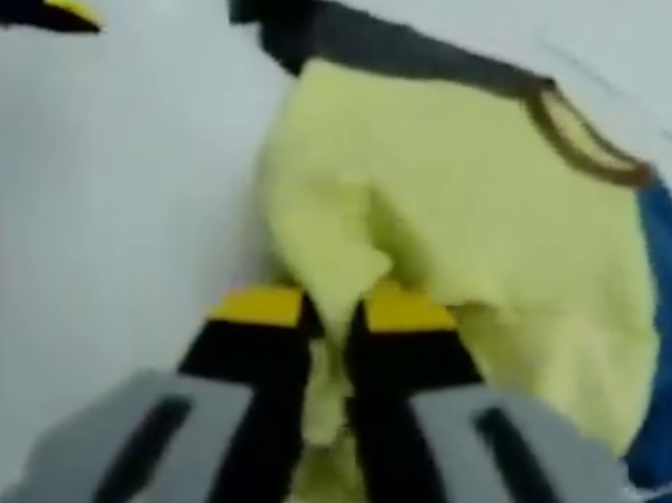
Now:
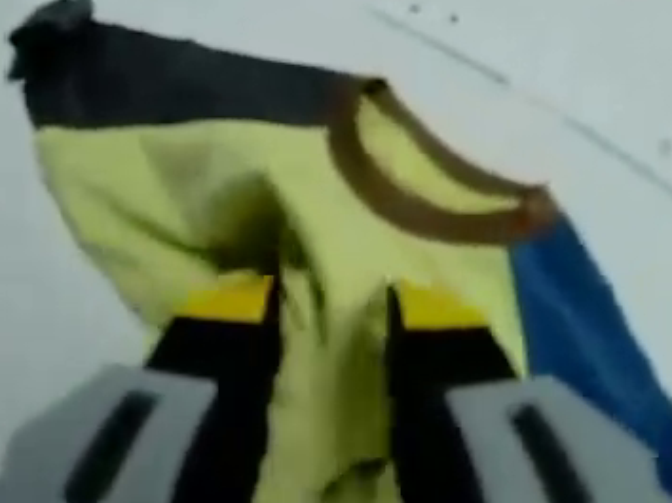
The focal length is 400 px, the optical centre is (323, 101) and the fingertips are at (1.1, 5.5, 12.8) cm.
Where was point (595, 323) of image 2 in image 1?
out of view
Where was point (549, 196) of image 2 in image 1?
[654, 170]
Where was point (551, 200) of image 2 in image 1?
[655, 173]
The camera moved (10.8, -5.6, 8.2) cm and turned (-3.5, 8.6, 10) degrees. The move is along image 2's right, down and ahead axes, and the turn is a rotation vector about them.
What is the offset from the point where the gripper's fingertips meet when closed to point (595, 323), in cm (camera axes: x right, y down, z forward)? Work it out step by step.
In image 1: out of view, so can't triangulate
Depth ≈ 13.6 cm
Right of the camera ≈ 12.9 cm
Down from the camera ≈ 10.6 cm
Offset = (right, down, depth) - fingertips = (12.9, 10.6, 13.6) - (1.1, 5.5, 12.8) = (11.8, 5.1, 0.8) cm
Between the fingers? no
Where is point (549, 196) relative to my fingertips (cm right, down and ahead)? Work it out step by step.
In image 1: (654, 170)
Lens distortion: too large to triangulate
Depth ≈ 18.8 cm
Right of the camera ≈ 12.2 cm
Down from the camera ≈ 5.2 cm
Offset = (right, down, depth) - fingertips = (12.2, 5.2, 18.8) - (1.1, 5.5, 12.8) = (11.1, -0.3, 6.0) cm
Between the fingers? no
